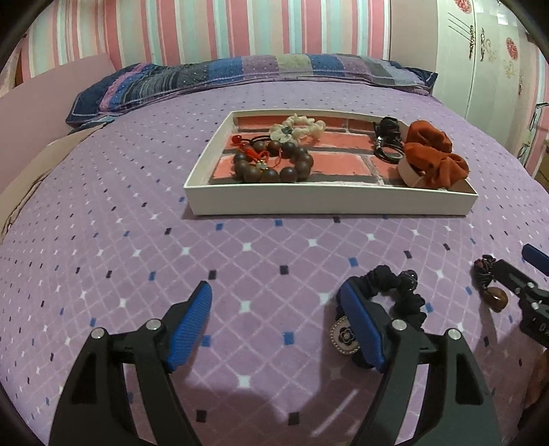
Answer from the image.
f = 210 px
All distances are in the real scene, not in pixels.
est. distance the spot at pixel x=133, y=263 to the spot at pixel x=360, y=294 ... 7.0 in
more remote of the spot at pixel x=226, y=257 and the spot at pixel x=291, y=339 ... the spot at pixel x=226, y=257
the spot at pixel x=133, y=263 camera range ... 6.1 in
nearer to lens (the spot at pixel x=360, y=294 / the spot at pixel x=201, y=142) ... the spot at pixel x=360, y=294
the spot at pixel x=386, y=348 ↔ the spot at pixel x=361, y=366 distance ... 2.0 in
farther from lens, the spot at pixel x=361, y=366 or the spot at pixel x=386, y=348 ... the spot at pixel x=361, y=366
